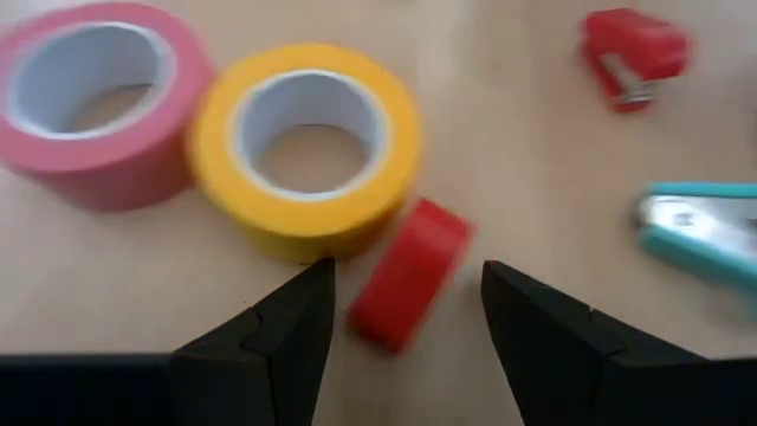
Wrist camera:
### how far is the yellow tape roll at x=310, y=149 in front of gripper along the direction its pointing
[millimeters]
About 26 mm along the axis.

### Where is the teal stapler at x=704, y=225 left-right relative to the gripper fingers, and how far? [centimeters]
From here, 8.2 cm right.

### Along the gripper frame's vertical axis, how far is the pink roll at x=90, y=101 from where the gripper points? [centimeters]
The up/down move of the end effector in its own frame that lines it up with the pink roll at x=90, y=101 is 4.6 cm up.

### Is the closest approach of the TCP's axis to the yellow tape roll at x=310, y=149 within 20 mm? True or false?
false

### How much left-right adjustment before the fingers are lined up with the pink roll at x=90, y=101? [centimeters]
Roughly 10.1 cm left for the pink roll at x=90, y=101.

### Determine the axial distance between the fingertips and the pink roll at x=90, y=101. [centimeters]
The pink roll at x=90, y=101 is 2.9 cm ahead.

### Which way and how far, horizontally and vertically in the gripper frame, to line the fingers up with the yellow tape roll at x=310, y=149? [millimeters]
In the gripper's own frame, pointing the fingers straight at the yellow tape roll at x=310, y=149 calls for a shift of 32 mm left and 31 mm up.

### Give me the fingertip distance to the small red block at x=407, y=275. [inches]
Around 0.7 in to the small red block at x=407, y=275.

